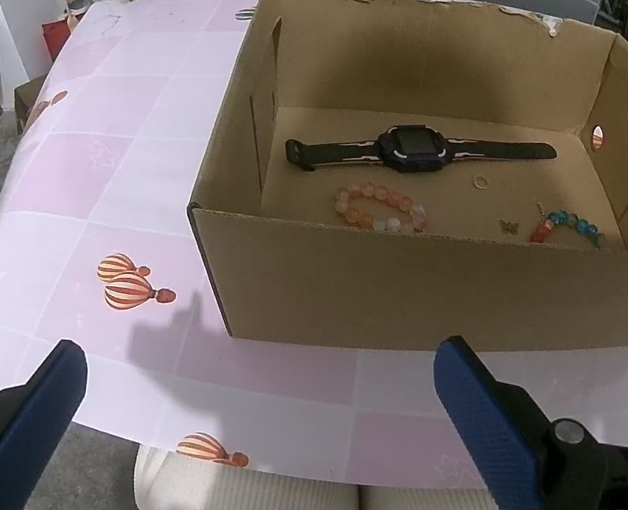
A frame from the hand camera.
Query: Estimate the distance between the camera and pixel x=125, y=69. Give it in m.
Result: about 0.402 metres
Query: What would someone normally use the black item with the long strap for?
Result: Telling time on the wrist.
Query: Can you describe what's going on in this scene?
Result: An open cardboard box sits on a table covered with a pink and white checked cloth printed with hot-air balloons. Inside the box are a black wristwatch, two beaded bracelets and a couple of tiny trinkets, including a small ring. Two blue-padded gripper fingers are spread apart in the foreground.
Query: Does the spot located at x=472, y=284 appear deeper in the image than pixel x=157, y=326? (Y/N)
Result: N
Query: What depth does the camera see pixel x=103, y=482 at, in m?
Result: about 0.587 metres
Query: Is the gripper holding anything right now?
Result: No, its jaws are open and empty.
